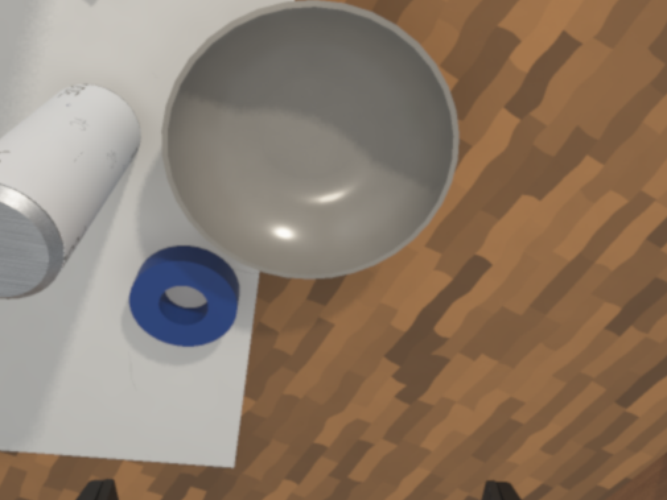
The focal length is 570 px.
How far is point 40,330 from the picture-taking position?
40.1cm

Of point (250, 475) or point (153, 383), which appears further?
point (250, 475)

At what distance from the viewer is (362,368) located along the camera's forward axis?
43.9 centimetres

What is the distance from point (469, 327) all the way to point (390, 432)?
12.0 cm

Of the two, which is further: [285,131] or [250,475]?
[250,475]

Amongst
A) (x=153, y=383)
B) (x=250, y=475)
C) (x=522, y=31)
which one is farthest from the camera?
(x=250, y=475)

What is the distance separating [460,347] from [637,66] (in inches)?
8.74

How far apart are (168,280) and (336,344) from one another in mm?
134

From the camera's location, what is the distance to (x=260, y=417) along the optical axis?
46.1cm

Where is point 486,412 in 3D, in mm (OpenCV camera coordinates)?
(124, 132, 471)

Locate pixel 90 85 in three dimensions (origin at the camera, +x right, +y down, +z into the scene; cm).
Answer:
(-13.3, -9.1, 30.8)

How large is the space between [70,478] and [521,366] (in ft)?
1.261

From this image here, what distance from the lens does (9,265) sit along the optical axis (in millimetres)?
217

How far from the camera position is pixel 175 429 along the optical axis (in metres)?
0.461

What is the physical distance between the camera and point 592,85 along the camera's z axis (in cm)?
33.1

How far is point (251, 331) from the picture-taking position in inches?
16.31

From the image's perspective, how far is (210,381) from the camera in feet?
1.429
